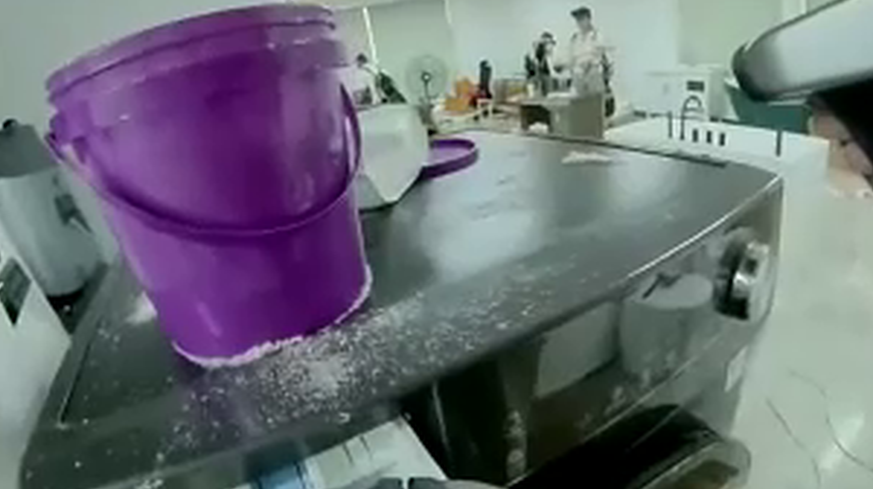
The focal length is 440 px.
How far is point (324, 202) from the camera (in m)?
0.221
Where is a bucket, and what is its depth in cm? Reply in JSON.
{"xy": [222, 196], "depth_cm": 18.7}
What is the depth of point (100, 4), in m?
1.071
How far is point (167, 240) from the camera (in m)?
0.192
